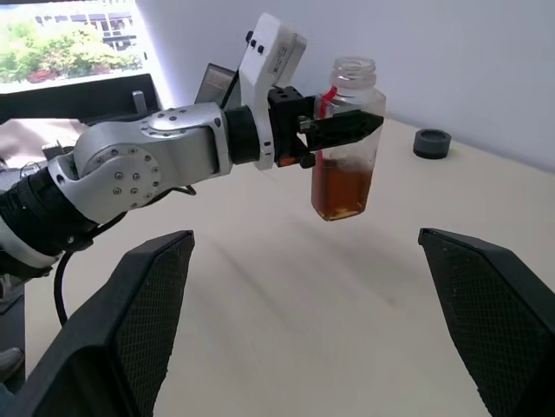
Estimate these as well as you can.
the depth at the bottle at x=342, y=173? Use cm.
32.4
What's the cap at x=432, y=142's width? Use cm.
5.9
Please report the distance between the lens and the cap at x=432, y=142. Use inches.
23.9
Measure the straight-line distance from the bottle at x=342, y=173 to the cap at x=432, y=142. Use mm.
367
